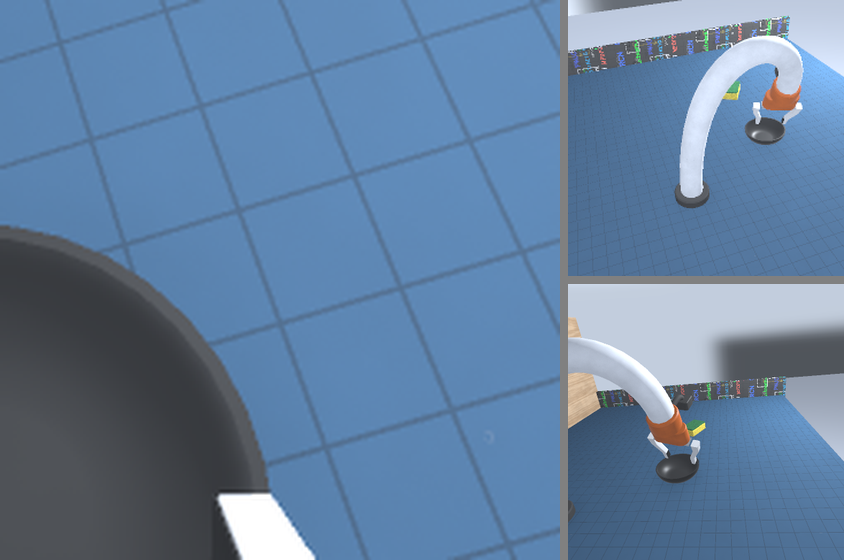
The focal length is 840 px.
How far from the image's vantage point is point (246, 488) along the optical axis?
0.175 meters

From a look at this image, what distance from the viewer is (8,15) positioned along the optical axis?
225mm

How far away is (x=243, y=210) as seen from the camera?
0.728 feet

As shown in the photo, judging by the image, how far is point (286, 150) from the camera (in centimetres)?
22.7

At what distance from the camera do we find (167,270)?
0.706ft

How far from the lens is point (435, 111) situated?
23.5 centimetres

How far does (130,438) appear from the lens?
19.8cm

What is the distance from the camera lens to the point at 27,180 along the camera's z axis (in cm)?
21.5
